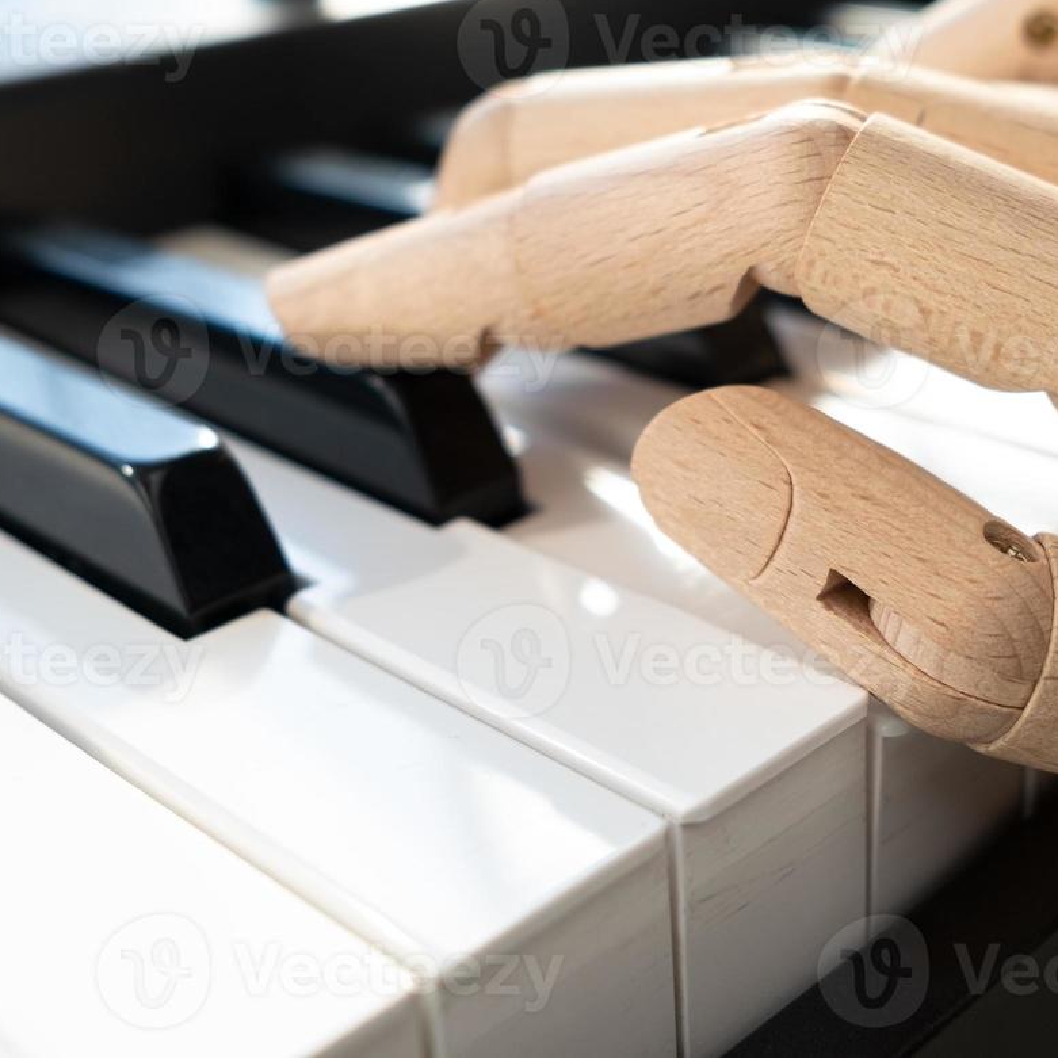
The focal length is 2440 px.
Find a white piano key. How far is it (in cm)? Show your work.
Pixel: (633, 553)
Edges: (203, 226), (1016, 799)
Size in pixels = sqrt((1016 - 203)**2 + (799 - 226)**2) = 995 px
Actual size ~ 9.0 cm
Distance = focal length * actual size / size in pixels = 2440 * 9.0 / 995 = 22.1 cm
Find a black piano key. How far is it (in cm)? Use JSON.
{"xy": [247, 367], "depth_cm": 23.9}
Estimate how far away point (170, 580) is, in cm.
20.3
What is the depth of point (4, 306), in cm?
27.1
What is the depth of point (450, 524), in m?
0.222
